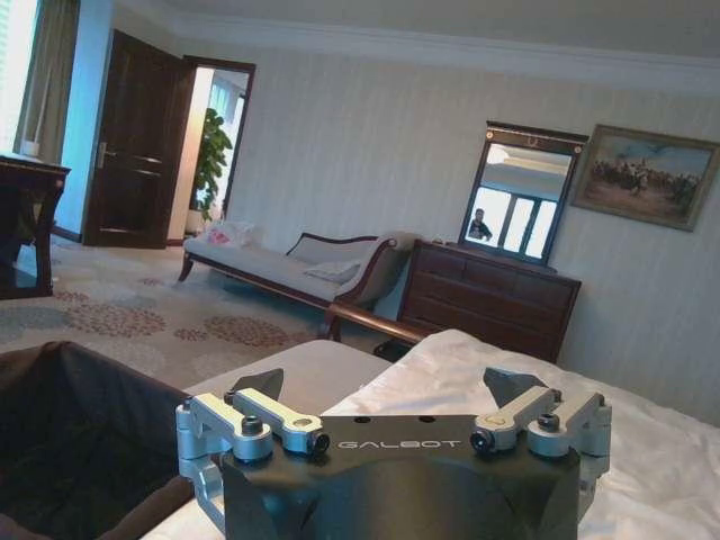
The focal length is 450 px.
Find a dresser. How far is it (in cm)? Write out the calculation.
Pixel: (513, 304)
Edge pixels: (407, 278), (568, 320)
Apparent size = √((568 - 407)² + (320 - 278)²) = 166 px
True size ≈ 150.1 cm
Depth = focal length · true size / apparent size = 450 · 150.1 / 166 = 406.9 cm
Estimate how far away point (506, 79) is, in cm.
452.7
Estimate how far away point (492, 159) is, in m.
4.588
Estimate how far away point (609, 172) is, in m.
4.284
